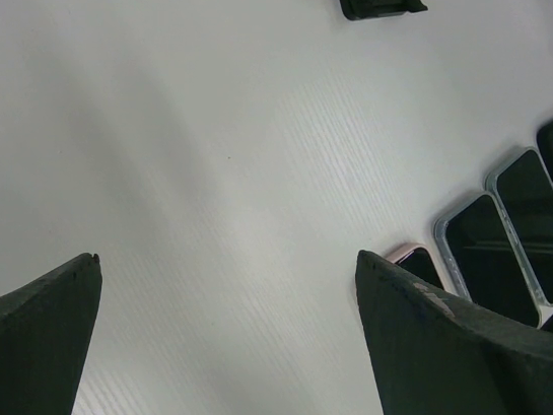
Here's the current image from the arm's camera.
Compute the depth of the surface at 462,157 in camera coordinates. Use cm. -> 41.7cm
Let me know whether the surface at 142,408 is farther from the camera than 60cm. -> No
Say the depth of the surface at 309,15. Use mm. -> 347mm
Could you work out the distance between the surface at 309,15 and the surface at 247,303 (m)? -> 0.227m
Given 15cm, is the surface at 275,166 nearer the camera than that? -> No
